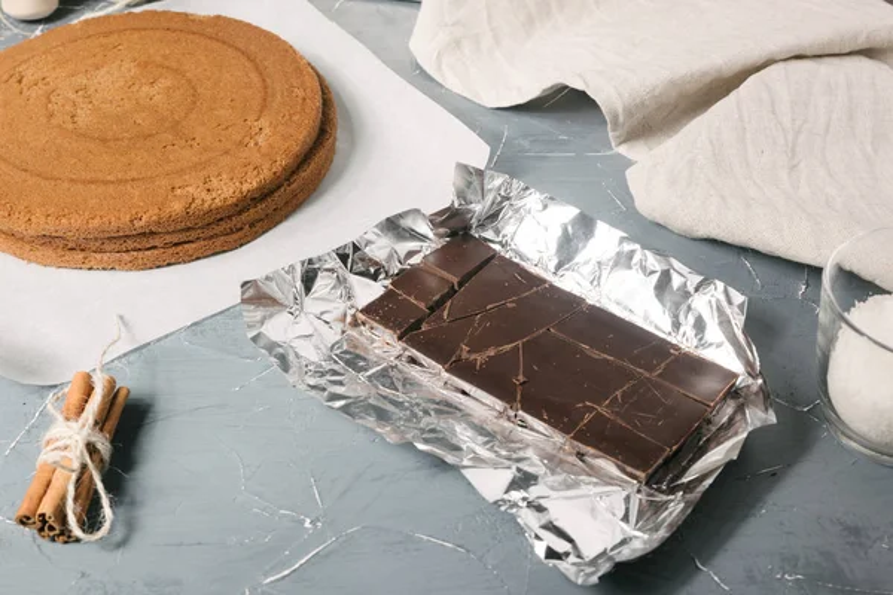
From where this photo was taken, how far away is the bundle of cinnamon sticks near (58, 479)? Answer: approx. 0.62 meters
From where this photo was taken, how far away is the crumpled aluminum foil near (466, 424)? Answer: approx. 0.66 meters
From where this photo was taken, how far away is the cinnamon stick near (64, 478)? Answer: approx. 0.62 meters
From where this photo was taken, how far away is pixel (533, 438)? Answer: approx. 0.65 meters
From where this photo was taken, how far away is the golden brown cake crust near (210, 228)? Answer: approx. 0.75 meters
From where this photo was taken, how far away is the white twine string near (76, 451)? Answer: approx. 0.63 meters
